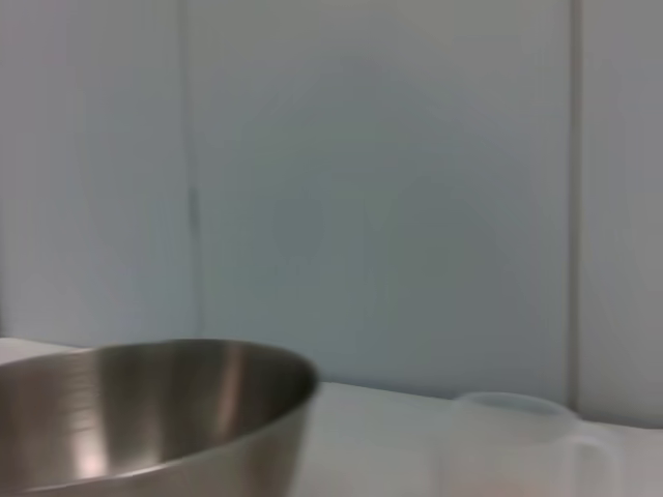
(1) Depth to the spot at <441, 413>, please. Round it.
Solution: 53 cm
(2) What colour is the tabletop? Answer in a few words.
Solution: It's white.
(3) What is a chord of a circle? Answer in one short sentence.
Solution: A chord is a line segment joining two points on a circle.
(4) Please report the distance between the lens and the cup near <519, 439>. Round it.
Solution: 47 cm
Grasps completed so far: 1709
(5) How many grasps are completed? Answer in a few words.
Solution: 1709 grasps.
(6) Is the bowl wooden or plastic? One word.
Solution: Metal
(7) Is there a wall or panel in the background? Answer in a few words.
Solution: Yes, there is.
